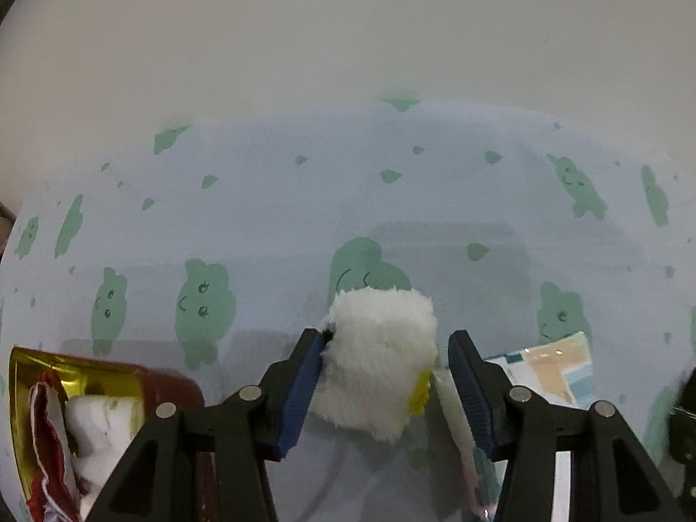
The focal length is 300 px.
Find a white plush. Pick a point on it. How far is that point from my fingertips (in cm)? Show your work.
Where the fingertips would meet: at (384, 331), depth ≈ 13.1 cm
White plush: at (377, 355), depth ≈ 10.7 cm
Forward = object depth - fingertip depth = 10.7 - 13.1 = -2.4 cm
Right of the fingertips ≈ -0.2 cm
Down from the fingertips ≈ 0.3 cm
Total distance = √(forward² + right² + down²) = √((-2.4)² + (-0.2)² + 0.3²) = 2.4 cm
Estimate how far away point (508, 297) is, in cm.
15.8
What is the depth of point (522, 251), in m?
0.172
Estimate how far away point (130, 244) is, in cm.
16.2
